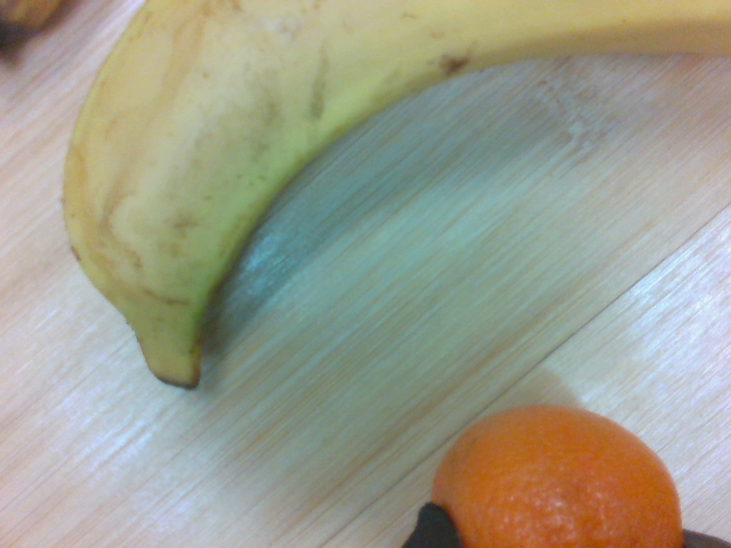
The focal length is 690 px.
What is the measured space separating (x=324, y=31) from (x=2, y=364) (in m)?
0.099

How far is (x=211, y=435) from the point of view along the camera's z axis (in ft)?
0.484

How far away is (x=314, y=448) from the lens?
148 mm

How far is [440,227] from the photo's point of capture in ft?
0.474

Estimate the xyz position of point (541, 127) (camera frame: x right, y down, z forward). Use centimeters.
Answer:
(3.6, -2.9, 14.3)

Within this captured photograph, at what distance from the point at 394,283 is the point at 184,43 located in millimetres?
63

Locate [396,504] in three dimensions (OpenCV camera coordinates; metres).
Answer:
(0.006, 0.051, 0.149)

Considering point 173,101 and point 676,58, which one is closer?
point 173,101

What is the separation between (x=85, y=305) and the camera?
0.145m

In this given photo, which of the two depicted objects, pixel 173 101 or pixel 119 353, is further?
pixel 119 353

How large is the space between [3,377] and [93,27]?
0.244ft

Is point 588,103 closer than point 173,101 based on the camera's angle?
No

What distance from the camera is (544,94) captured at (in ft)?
0.469

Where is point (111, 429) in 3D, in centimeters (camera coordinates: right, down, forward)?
(-5.4, 3.4, 14.7)

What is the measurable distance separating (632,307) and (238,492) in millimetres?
92

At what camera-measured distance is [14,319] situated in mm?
145

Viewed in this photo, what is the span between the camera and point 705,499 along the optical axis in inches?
5.92

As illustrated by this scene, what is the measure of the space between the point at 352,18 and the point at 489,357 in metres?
0.077

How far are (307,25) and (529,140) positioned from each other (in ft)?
0.196

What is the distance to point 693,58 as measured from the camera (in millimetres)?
143

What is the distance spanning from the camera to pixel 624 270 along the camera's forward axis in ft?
0.480
